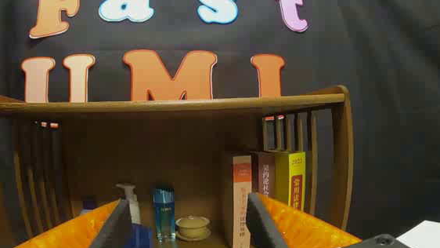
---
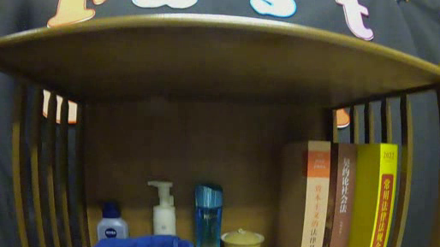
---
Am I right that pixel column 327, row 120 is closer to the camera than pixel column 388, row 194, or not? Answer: No.
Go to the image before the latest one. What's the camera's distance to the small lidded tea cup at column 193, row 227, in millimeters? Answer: ~590 millimeters.
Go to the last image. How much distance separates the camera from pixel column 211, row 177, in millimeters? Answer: ~567 millimeters.
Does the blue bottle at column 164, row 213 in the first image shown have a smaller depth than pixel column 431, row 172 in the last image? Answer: Yes.
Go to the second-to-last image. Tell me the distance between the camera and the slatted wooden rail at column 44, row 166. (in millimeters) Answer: ~459 millimeters.
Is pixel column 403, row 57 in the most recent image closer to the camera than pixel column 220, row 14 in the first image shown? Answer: Yes.
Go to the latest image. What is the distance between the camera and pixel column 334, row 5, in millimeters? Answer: ~1027 millimeters.
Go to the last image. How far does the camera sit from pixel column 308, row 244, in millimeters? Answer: ~404 millimeters.
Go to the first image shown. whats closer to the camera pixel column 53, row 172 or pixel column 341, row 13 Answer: Pixel column 53, row 172.
